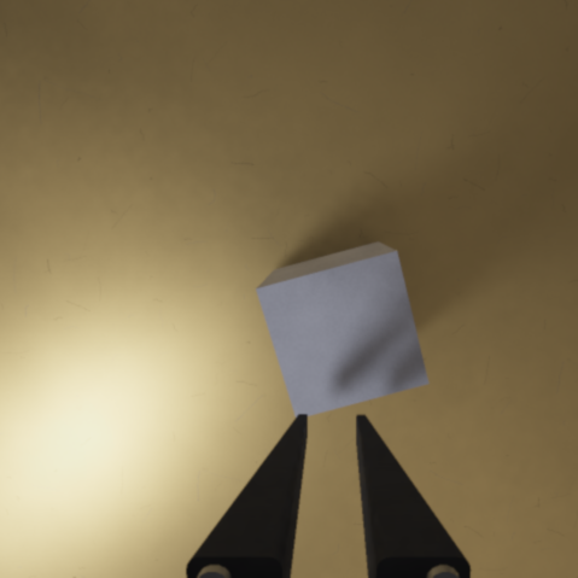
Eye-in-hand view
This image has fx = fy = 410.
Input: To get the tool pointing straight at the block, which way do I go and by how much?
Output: 0.4cm right, 2.9cm up
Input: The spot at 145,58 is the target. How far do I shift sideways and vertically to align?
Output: 7.4cm left, 12.9cm up
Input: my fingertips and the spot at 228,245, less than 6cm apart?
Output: Nope
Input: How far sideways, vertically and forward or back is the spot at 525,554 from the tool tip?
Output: 9.9cm right, 10.5cm down, 6.6cm forward
